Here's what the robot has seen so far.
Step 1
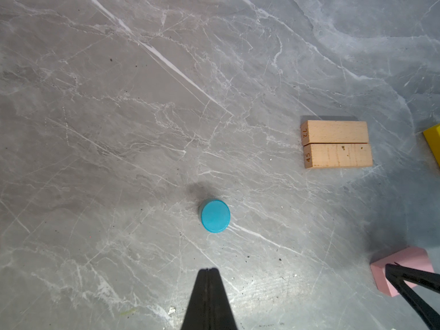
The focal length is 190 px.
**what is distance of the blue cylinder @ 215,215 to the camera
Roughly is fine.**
It's roughly 0.18 meters from the lens.

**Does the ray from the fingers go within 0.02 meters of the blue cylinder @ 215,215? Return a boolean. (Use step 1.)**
false

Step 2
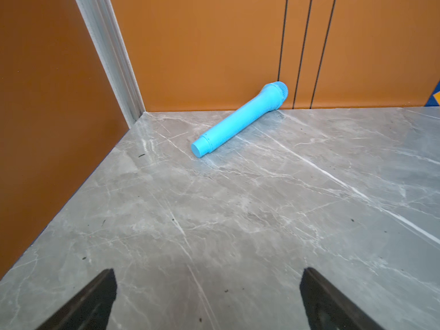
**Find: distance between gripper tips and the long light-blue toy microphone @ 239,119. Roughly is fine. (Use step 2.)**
approx 0.28 meters

